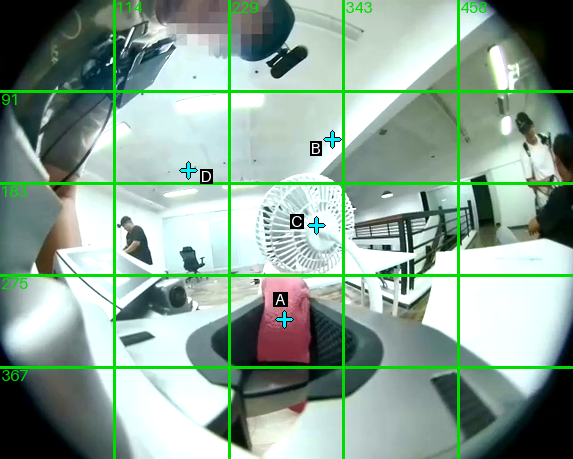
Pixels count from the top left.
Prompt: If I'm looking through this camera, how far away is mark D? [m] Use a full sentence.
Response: From the viewpoint of this photo, mark D is 3.79 meters away.

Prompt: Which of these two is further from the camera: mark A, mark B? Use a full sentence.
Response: Given mark A and mark B, the farther one from the lens is mark B.

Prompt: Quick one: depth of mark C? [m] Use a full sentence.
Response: Seen from the camera, mark C lies at a depth of 0.16 meters.

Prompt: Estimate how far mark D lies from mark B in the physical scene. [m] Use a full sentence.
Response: Mark D lies at a distance from mark B of about 4.52 meters.

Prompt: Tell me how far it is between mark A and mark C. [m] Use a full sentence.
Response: The real-world distance between mark A and mark C is approximately 0.11 meters.

